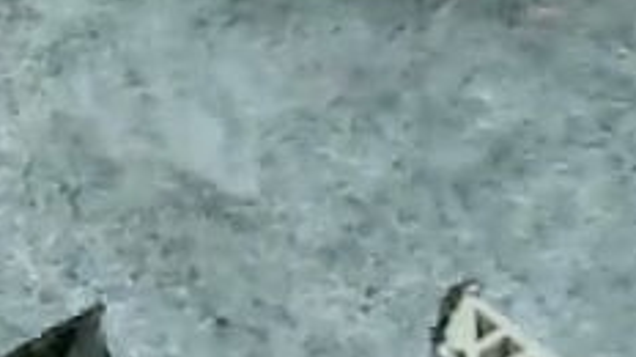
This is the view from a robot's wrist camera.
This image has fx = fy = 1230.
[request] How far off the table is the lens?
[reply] It's 14.2 centimetres up.
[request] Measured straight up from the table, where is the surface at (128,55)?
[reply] It's 0.0 centimetres up.
